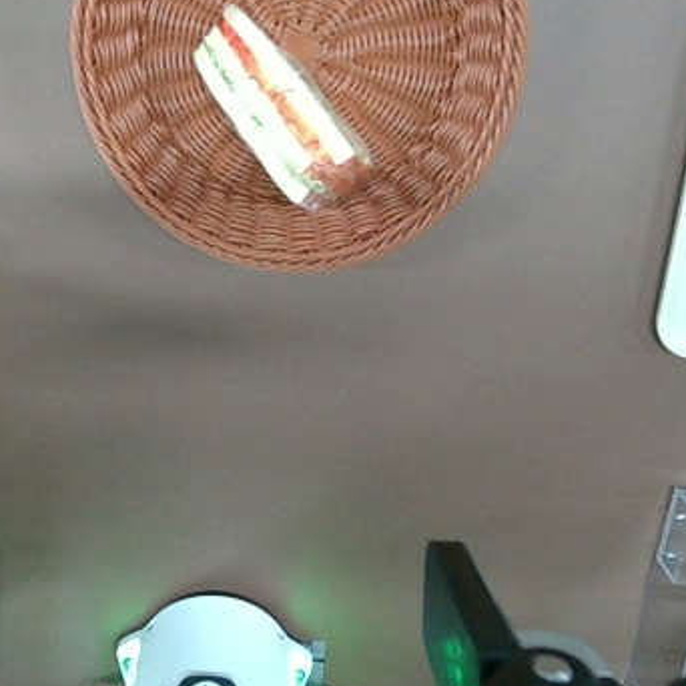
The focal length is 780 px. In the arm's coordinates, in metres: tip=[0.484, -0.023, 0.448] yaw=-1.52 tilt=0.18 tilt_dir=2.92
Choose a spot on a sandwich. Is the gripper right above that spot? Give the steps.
Sandwich: pixel (275, 113)
Where the gripper would land: (268, 174)
Offset right in the picture ≈ 0.008 m
Offset up in the picture ≈ 0.053 m
Picture right, in the arm's axes = (cos(yaw), sin(yaw)) = (cos(-1.52), sin(-1.52)) = (0.051, -0.999)
Picture up, in the arm's axes = (-sin(yaw), cos(yaw)) = (0.999, 0.051)
Move = offset right × picture right + offset up × picture up = 0.008 × (0.051, -0.999) + 0.053 × (0.999, 0.051) = (0.053, -0.005) m
New position = tip + move = (0.484, -0.023) + (0.053, -0.005) = (0.537, -0.028) m
Length of the move = √(0.053² + (-0.005)²) = 0.053 m
Lined up (within 0.02 m)? 0.053 ≥ 0.02, so no
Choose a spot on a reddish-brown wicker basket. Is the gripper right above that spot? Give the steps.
Reddish-brown wicker basket: pixel (135, 113)
Where the gripper would land: (268, 174)
Offset right in the picture ≈ -0.094 m
Offset up in the picture ≈ 0.046 m
Picture right, in the arm's axes = (cos(yaw), sin(yaw)) = (cos(-1.52), sin(-1.52)) = (0.051, -0.999)
Picture up, in the arm's axes = (-sin(yaw), cos(yaw)) = (0.999, 0.051)
Move = offset right × picture right + offset up × picture up = -0.094 × (0.051, -0.999) + 0.046 × (0.999, 0.051) = (0.041, 0.096) m
New position = tip + move = (0.484, -0.023) + (0.041, 0.096) = (0.525, 0.073) m
Length of the move = √(0.041² + 0.096²) = 0.104 m
Lined up (within 0.02 m)? 0.104 ≥ 0.02, so no
